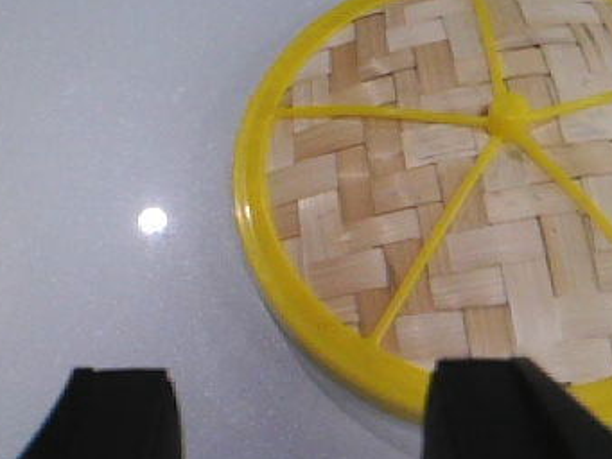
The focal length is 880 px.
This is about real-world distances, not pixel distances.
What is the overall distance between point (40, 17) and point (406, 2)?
18.5 centimetres

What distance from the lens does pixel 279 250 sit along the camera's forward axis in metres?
0.344

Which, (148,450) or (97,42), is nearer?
(148,450)

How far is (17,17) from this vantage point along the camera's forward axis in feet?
1.452

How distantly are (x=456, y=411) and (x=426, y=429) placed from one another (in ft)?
0.036

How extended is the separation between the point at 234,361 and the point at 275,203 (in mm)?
64

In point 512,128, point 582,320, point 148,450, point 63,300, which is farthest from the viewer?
point 63,300

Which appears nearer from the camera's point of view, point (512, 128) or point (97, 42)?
point (512, 128)

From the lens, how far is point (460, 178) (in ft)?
1.100

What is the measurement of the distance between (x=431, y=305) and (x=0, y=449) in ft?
0.555

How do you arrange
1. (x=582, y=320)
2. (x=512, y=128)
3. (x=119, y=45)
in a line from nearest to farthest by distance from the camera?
(x=582, y=320) → (x=512, y=128) → (x=119, y=45)

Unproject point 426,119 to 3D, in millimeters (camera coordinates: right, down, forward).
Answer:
(48, -44, 350)

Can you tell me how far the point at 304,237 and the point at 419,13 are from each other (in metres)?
0.122

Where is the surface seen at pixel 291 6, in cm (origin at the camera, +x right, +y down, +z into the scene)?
(-0.7, -11.1, 43.4)

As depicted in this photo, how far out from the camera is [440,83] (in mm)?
359

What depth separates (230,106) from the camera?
1.332 ft

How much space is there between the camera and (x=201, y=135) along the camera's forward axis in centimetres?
39.9

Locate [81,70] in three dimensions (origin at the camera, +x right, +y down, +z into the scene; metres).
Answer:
(-0.108, -0.077, 0.422)

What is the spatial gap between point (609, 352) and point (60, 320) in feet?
0.688

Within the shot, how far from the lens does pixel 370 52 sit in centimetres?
38.1

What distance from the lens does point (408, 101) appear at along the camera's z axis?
1.174ft

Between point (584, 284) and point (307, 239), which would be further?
point (307, 239)

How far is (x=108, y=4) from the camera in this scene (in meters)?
0.443
